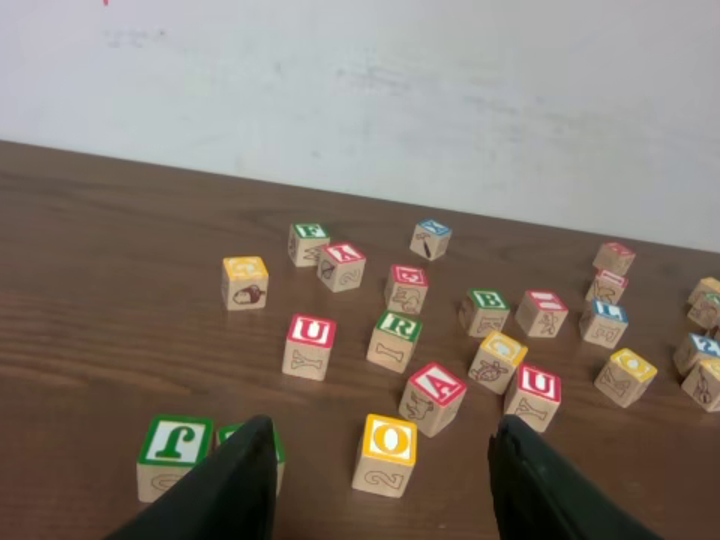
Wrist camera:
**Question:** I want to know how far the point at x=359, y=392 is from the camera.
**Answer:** about 13.2 in

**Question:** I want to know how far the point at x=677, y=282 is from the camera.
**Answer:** about 23.3 in

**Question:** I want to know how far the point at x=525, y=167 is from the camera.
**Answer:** about 24.4 in

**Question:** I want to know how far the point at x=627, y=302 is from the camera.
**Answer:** about 20.6 in

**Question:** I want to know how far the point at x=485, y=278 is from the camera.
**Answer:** about 19.9 in

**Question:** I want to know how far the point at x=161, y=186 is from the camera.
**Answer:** about 21.2 in

